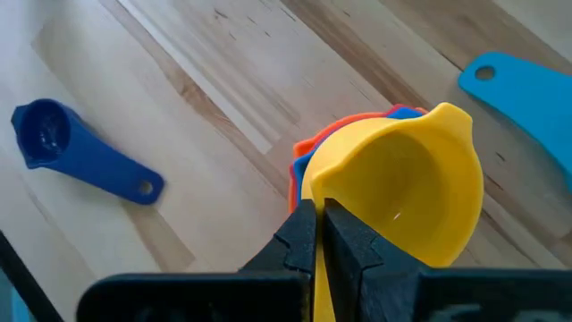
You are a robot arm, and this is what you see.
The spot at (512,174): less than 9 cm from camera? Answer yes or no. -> No.
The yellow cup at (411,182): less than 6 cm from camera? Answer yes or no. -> No.
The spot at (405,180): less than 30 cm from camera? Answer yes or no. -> Yes.
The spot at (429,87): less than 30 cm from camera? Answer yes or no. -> Yes.
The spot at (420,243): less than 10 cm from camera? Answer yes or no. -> No.
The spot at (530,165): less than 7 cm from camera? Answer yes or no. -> No.
